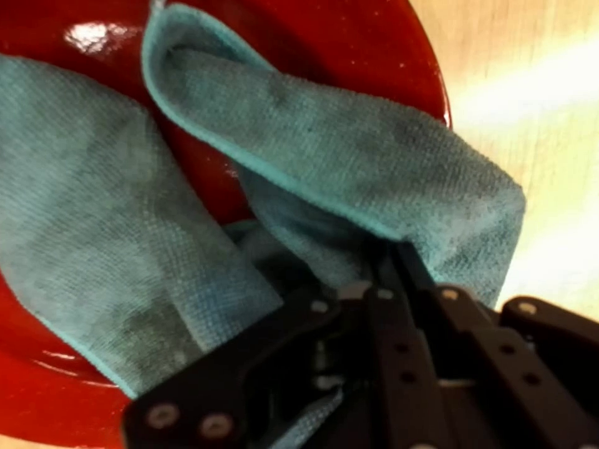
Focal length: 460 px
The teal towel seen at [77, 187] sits 16.2 centimetres from the camera.
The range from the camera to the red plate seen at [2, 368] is 22.1 centimetres.
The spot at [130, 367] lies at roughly 16.5 centimetres from the camera.
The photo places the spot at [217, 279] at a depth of 16.6 centimetres.
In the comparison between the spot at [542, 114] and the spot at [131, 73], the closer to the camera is the spot at [131, 73].
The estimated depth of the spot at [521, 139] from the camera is 21.9 centimetres.
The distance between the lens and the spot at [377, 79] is 17.5 centimetres.
